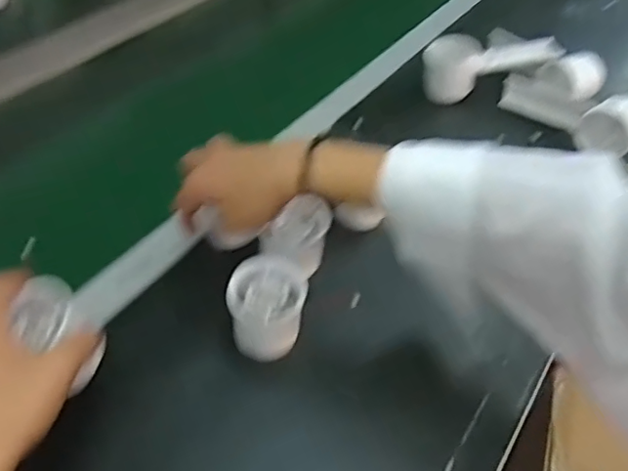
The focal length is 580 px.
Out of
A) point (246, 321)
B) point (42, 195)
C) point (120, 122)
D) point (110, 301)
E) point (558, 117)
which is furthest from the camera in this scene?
point (120, 122)

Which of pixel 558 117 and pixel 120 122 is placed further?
pixel 120 122

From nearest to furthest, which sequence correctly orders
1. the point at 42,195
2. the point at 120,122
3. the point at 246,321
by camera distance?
1. the point at 246,321
2. the point at 42,195
3. the point at 120,122

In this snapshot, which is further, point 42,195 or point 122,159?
point 122,159

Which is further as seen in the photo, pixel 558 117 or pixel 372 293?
pixel 558 117

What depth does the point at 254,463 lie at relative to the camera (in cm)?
48.1

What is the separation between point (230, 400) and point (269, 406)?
0.113 feet

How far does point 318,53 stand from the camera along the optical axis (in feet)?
4.920

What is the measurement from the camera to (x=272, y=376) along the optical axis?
1.622 feet

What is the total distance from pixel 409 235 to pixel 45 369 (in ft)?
0.747

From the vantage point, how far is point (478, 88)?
0.721m

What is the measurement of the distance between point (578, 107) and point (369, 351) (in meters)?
0.394

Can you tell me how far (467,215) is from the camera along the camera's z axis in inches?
13.05

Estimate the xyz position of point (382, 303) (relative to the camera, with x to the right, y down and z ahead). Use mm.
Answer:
(58, 58, 491)

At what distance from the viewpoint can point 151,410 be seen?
0.453m

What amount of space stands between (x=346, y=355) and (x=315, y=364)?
0.028 meters

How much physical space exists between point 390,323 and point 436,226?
0.542ft

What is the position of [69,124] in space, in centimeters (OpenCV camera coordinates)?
(-38.4, -17.4, 90.2)

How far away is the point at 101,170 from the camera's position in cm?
96.4

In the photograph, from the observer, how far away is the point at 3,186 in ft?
2.726

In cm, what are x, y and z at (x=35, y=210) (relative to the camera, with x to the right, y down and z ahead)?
(-42.2, -3.8, 87.0)

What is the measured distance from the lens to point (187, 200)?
45.8cm

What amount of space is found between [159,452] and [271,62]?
120.0cm
